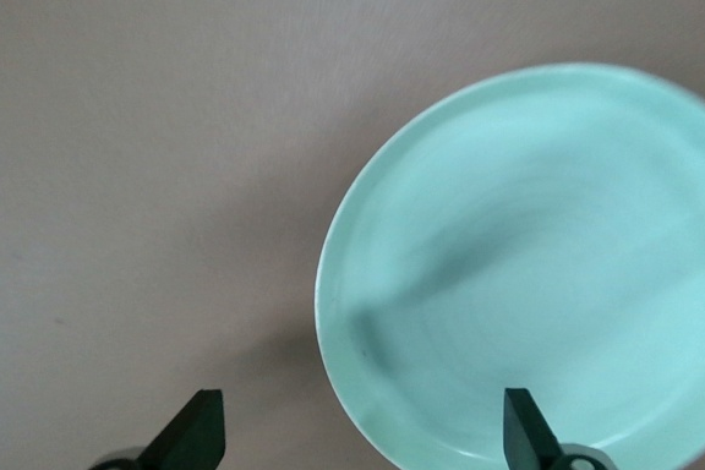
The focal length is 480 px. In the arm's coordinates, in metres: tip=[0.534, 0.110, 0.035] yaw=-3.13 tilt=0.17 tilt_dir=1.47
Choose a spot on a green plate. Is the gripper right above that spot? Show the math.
Green plate: pixel (563, 234)
Spot straight below the gripper: (371, 346)
Error right in the image ≈ 0.080 m
Error up in the image ≈ 0.047 m
Image right, in the arm's axes = (cos(yaw), sin(yaw)) = (cos(-3.13), sin(-3.13)) = (-1.000, -0.012)
Image up, in the arm's axes = (-sin(yaw), cos(yaw)) = (0.012, -1.000)
Move = error right × image right + error up × image up = 0.080 × (-1.000, -0.012) + 0.047 × (0.012, -1.000) = (-0.079, -0.048) m
Target = tip + move = (0.534, 0.110) + (-0.079, -0.048) = (0.455, 0.062) m
Distance to move = √((-0.079)² + (-0.048)²) = 0.092 m
Lined up (within 0.02 m)? 0.092 ≥ 0.02, so no
